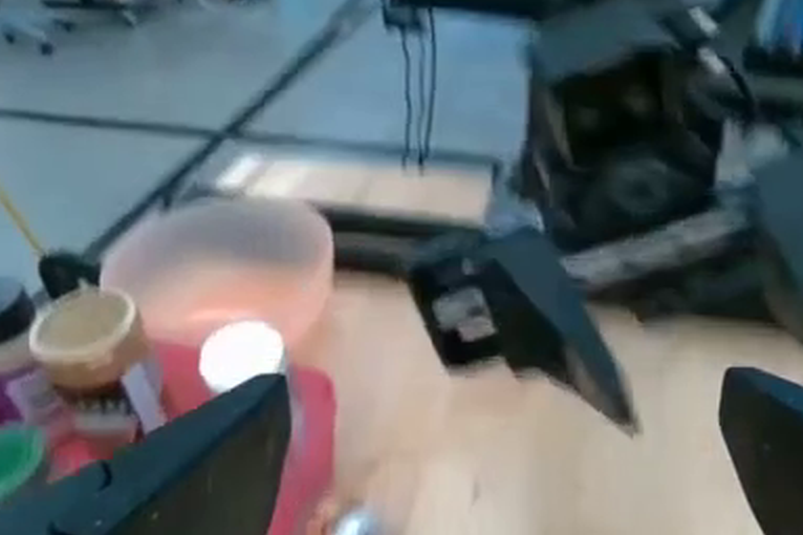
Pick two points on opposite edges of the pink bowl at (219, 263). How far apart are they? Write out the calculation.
True size ~ 17.1 cm
Opposite edges: (103, 273), (332, 273)
Apparent size = 332 - 103 = 229 px
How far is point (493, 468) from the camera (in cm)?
42.5
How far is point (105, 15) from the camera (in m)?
3.911
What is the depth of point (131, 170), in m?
2.511
